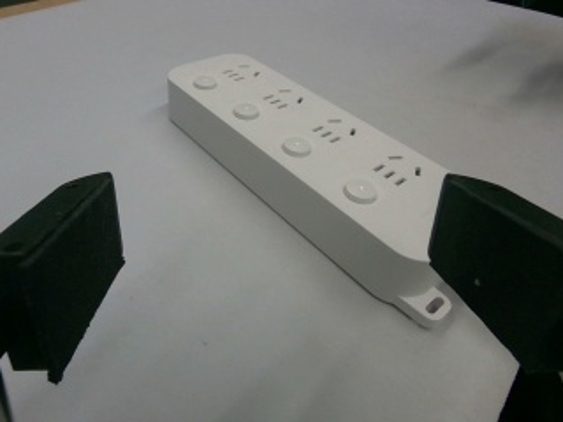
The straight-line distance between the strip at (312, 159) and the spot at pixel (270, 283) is 0.065 meters.
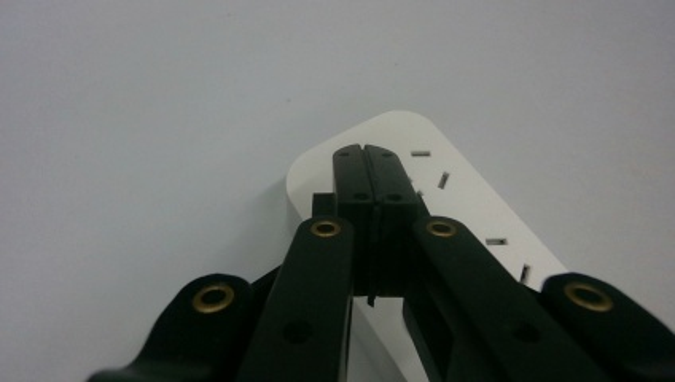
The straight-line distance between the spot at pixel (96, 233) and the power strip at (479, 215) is 0.154 meters.
